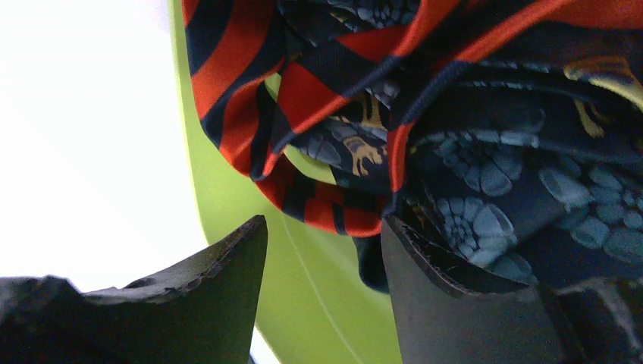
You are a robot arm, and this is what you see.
For the striped fabric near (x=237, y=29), what's the left/right correction for the gripper?
A: right 44 millimeters
B: left 44 millimeters
B
From the fingertips, how far forward (along the gripper axis) is the striped fabric?
A: 22 millimeters
B: 174 millimeters
C: 88 millimeters
D: 44 millimeters
C
